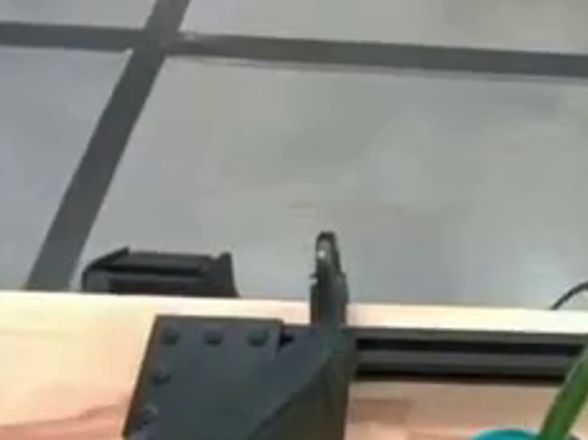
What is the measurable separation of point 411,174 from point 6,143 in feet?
2.575

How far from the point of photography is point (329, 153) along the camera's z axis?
1.611 m

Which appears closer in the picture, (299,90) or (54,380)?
(54,380)

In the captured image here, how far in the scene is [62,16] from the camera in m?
1.962

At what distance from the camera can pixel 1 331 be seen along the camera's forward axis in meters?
0.453

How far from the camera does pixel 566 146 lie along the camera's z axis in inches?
60.24

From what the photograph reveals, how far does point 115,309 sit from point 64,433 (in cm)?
6.7

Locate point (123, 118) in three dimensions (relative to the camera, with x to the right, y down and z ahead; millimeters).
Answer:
(-320, -201, 1748)

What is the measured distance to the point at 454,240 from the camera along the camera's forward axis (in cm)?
144.3

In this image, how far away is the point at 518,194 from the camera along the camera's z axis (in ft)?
4.857

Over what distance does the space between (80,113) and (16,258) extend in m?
0.346

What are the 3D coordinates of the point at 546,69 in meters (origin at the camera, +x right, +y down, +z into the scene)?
(0.525, -0.316, 1.661)

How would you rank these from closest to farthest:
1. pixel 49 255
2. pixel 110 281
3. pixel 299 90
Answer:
pixel 110 281
pixel 49 255
pixel 299 90

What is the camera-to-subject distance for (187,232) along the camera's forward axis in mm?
1551

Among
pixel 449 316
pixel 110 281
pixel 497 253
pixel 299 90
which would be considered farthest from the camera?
pixel 299 90

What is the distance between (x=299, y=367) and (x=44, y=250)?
1.546 m

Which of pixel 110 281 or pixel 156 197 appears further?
pixel 156 197

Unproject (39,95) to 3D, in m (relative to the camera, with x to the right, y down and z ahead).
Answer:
(-0.493, -0.252, 1.824)

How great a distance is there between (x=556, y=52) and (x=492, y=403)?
1.457 metres

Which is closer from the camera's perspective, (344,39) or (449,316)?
(449,316)

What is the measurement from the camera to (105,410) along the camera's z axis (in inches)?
15.97

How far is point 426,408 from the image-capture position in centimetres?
38.7

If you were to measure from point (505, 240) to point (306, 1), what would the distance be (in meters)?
0.778
